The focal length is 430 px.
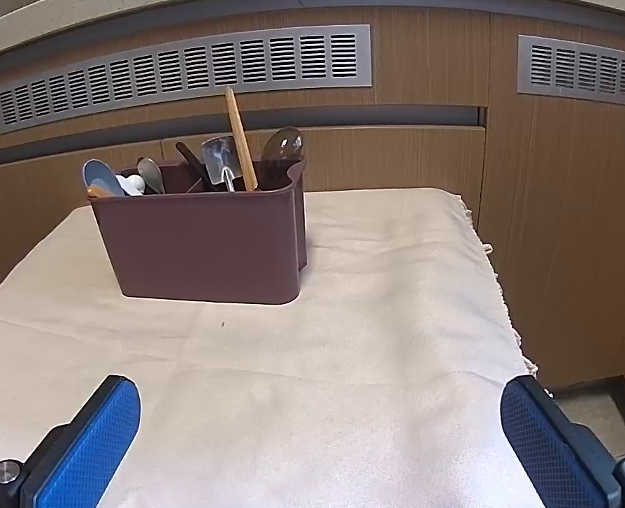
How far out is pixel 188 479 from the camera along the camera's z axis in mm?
194

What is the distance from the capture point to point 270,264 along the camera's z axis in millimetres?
307

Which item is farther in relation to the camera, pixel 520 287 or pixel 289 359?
pixel 520 287

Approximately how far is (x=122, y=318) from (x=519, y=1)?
0.520 metres

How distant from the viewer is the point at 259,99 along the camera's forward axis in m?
0.474

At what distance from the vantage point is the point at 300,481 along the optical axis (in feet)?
0.637

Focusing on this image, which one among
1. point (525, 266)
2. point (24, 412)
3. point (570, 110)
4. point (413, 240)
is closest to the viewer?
point (24, 412)

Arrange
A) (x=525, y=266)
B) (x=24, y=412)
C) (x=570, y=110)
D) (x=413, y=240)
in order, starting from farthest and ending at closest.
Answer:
(x=525, y=266), (x=570, y=110), (x=413, y=240), (x=24, y=412)

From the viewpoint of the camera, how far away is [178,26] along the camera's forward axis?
433mm

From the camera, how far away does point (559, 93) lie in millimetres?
441

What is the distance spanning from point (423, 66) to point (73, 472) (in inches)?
19.04

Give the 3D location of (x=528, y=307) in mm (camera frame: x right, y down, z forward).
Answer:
(335, 83, 605)

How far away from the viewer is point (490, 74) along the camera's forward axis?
0.439m

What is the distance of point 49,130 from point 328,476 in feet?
1.847

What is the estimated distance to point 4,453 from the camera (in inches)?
7.77

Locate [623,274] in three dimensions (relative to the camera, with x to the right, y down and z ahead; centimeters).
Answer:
(50.6, 3.5, 56.9)

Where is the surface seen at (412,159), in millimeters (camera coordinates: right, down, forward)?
(118, -112, 494)

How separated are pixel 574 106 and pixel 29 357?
63.6 cm

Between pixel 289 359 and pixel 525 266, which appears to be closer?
pixel 289 359

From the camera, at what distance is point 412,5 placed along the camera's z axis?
40.6 centimetres

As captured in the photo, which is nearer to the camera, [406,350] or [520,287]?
[406,350]

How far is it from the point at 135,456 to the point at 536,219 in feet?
1.772

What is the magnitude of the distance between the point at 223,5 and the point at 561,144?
0.445 meters
